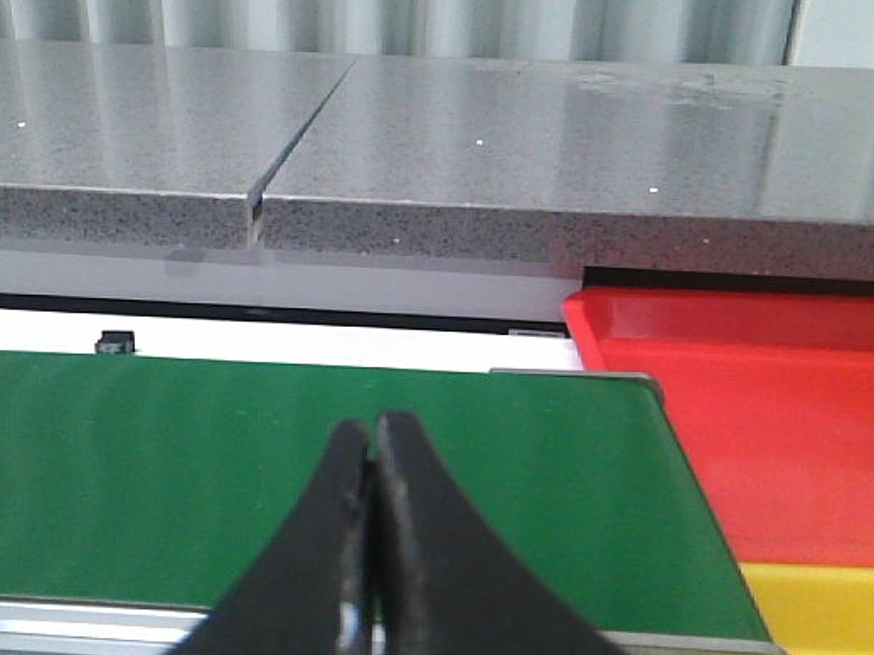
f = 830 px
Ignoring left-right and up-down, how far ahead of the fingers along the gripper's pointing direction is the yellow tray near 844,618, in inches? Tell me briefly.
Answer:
6 inches forward.
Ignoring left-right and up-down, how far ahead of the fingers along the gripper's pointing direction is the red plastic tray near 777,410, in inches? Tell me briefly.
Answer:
13 inches forward.
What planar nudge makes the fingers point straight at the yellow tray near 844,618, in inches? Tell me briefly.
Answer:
7 inches right and 7 inches down, then it's aligned.
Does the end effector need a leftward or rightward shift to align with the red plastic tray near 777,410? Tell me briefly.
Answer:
The red plastic tray near 777,410? right.
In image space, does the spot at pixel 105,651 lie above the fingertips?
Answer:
No.
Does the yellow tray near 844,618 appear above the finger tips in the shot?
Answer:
No.
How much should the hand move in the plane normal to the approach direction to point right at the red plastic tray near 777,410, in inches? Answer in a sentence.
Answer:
To line the gripper up with the red plastic tray near 777,410 in its own frame, it should move 9 inches right and 7 inches down.
